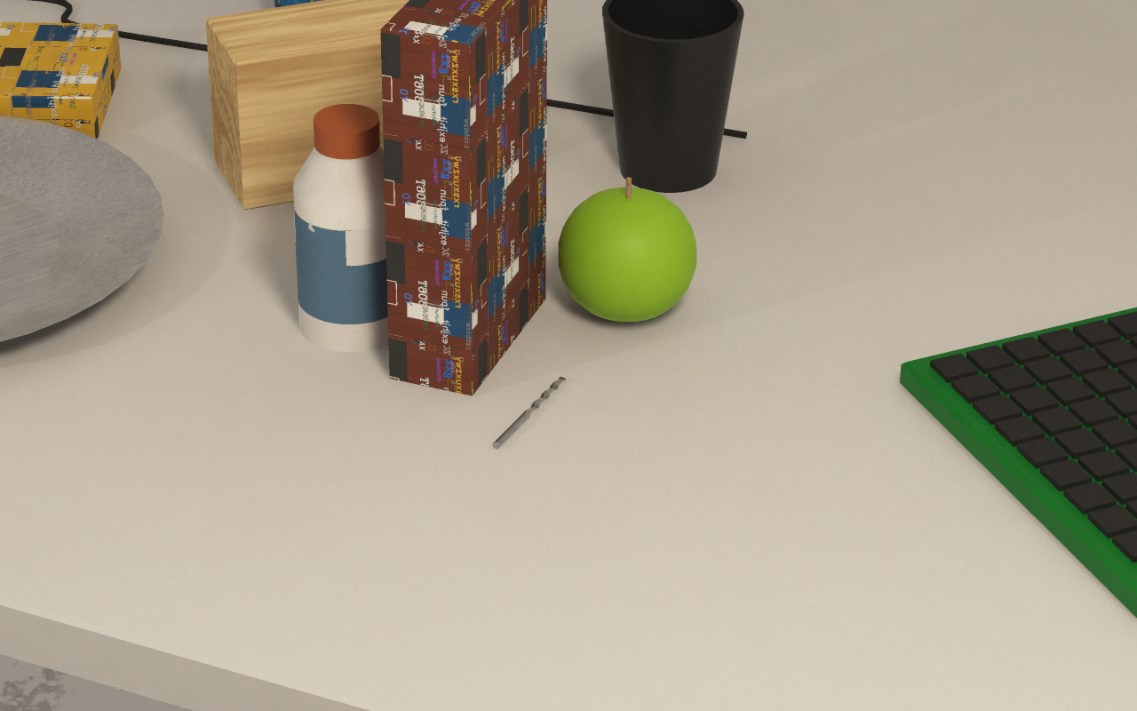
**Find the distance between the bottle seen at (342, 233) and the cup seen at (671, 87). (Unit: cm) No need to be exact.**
Roughly 22cm

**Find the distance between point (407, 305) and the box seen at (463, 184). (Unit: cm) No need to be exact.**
Roughly 7cm

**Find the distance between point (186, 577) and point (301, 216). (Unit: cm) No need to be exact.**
Roughly 21cm

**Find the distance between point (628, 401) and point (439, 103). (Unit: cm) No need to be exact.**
Roughly 17cm

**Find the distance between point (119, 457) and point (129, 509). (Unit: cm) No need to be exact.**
Roughly 4cm

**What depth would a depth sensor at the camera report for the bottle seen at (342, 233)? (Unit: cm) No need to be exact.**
Roughly 139cm

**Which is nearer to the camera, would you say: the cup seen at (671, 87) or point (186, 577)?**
Point (186, 577)

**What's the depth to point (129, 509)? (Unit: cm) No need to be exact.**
Roughly 131cm

